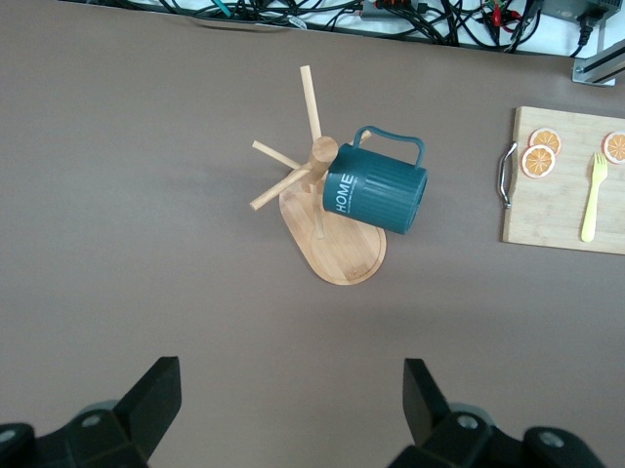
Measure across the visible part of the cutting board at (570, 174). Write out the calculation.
True size ~ 23.8 cm
Edges: (563, 248), (577, 113)
Size in pixels = sqrt((577 - 563)**2 + (248 - 113)**2) = 136 px
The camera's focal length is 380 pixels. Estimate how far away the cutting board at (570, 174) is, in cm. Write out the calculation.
Depth = focal length * true size / size in pixels = 380 * 23.8 / 136 = 66.5 cm
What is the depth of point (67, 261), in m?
0.609
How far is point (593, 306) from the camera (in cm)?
68.5
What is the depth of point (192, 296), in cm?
62.6
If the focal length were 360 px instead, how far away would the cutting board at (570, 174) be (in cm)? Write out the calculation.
Depth = focal length * true size / size in pixels = 360 * 23.8 / 136 = 63.0 cm
